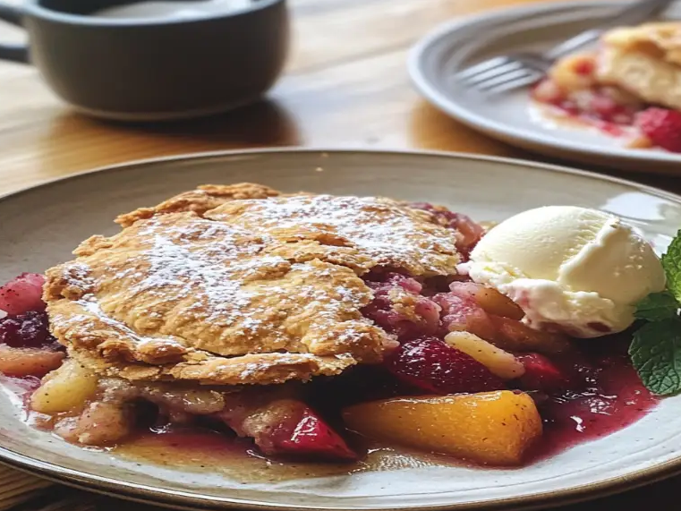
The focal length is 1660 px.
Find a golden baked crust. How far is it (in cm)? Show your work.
Pixel: (240, 285)
Edge pixels: (50, 317), (455, 250)
Span in the image = sqrt((455 - 50)^2 + (317 - 250)^2) = 411 px
Real span ≈ 11.2 cm
Distance from the camera = focal length * real span / span in the image = 1660 * 11.2 / 411 = 45.2 cm
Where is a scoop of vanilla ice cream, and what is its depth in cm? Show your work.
Pixel: (568, 267)
Edge pixels: (472, 251), (663, 285)
Span in the image = sqrt((663 - 472)^2 + (285 - 251)^2) = 194 px
Real span ≈ 5.5 cm
Distance from the camera = focal length * real span / span in the image = 1660 * 5.5 / 194 = 47.1 cm
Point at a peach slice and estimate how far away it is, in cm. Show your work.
Pixel: (455, 424)
Edge pixels: (343, 416), (540, 429)
Span in the image = sqrt((540 - 343)^2 + (429 - 416)^2) = 197 px
Real span ≈ 5.0 cm
Distance from the camera = focal length * real span / span in the image = 1660 * 5.0 / 197 = 42.1 cm
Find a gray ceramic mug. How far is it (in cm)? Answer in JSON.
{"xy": [140, 45], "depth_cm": 64.2}
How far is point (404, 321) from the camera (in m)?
0.45
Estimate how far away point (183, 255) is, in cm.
46.4
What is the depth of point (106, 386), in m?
0.43
